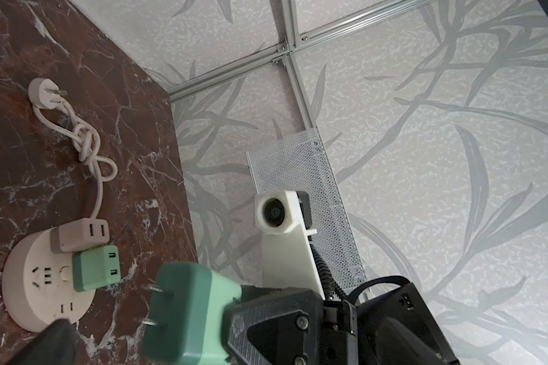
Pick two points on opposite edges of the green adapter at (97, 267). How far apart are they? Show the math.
Actual size ~ 5.1 cm
Endpoints: (73, 272), (119, 264)
Size in the image = sqrt((119 - 73)**2 + (272 - 264)**2) = 47 px
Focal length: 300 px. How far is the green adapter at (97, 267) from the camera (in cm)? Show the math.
Distance from the camera = focal length * actual size / size in the image = 300 * 5.1 / 47 = 32.6 cm
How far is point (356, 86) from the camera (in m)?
0.787
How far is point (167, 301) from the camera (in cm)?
13.8
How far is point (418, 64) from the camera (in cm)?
75.3
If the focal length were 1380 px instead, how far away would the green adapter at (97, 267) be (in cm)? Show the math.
Distance from the camera = focal length * actual size / size in the image = 1380 * 5.1 / 47 = 149.7 cm
